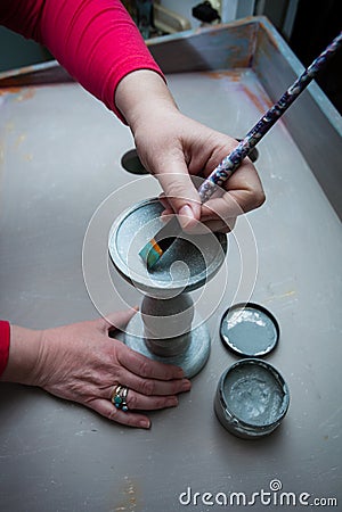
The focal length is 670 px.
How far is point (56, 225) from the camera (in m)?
0.754
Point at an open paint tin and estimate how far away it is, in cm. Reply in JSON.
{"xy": [251, 398], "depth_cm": 61.4}
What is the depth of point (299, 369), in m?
0.647
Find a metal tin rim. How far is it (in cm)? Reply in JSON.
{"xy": [279, 382], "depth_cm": 61.3}
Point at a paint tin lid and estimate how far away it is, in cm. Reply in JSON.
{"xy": [249, 330], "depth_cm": 66.9}
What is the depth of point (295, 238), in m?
0.745
